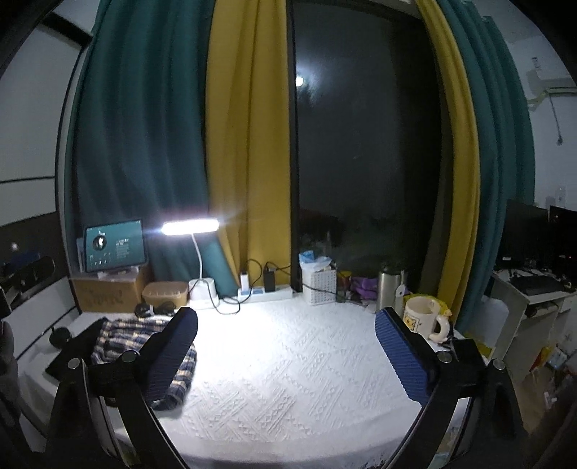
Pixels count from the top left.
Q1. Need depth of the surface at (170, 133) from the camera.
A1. About 554mm

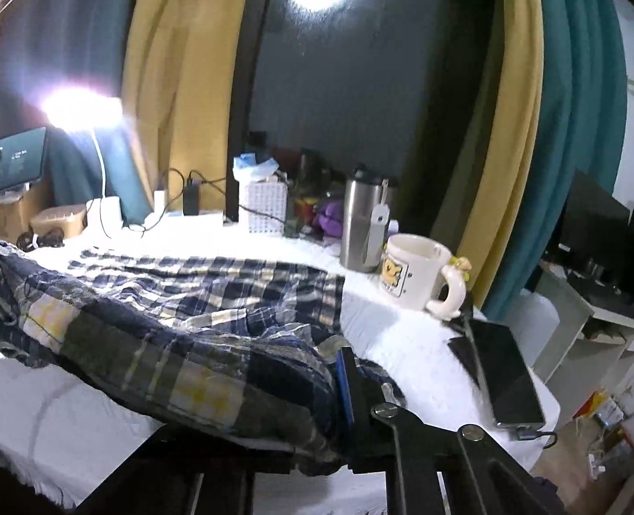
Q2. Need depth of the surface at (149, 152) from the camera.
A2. About 520mm

